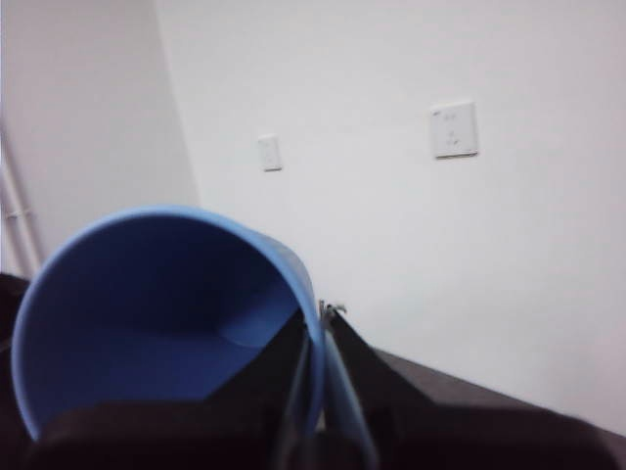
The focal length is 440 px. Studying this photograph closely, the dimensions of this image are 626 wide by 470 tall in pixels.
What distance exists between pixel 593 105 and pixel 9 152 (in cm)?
123.9

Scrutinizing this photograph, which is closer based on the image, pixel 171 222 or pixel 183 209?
pixel 183 209

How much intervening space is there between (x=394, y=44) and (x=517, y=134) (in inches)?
11.08

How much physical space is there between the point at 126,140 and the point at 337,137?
659 millimetres

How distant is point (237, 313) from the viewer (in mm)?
205

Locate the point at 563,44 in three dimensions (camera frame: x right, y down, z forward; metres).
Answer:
(0.340, -0.265, 0.619)

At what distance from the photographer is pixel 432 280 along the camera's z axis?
90.5 cm

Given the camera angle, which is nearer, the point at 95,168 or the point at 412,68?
the point at 412,68

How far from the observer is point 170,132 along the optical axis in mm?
1341

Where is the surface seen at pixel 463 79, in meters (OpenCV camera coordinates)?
(0.237, -0.256, 0.737)

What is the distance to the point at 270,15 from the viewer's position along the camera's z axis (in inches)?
39.57

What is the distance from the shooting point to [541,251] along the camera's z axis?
727mm

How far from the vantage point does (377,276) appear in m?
1.017

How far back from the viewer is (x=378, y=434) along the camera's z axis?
6.7 centimetres

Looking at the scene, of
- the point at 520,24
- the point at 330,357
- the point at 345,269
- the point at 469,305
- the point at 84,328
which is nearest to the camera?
the point at 330,357

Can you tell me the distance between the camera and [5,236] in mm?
1101

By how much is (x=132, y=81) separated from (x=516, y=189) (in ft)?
3.473
